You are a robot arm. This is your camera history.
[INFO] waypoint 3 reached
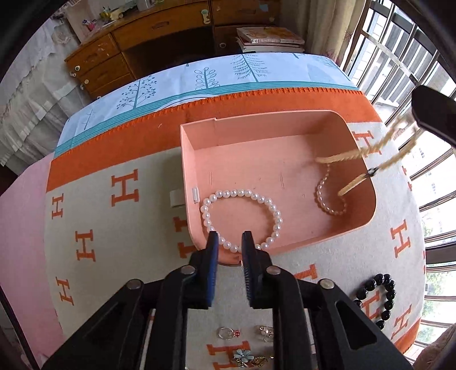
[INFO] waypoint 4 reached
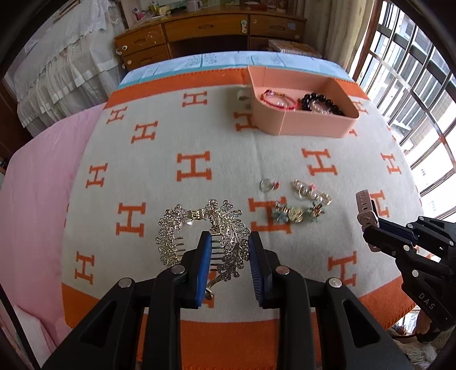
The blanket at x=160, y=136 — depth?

0.25m from the camera.

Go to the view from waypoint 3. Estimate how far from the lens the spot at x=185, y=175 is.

Estimated at 0.14m.

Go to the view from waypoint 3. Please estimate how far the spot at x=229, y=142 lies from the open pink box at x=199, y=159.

Best guess: 0.04m.

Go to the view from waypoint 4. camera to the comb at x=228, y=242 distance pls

It's about 0.12m away.

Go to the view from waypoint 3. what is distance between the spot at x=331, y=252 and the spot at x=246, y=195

~0.11m

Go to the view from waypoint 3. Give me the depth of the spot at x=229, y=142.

Close to 0.20m.

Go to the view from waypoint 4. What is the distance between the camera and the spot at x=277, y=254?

Looks like 0.18m.

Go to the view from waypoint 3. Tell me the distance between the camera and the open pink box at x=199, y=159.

The open pink box at x=199, y=159 sits about 0.20m away.

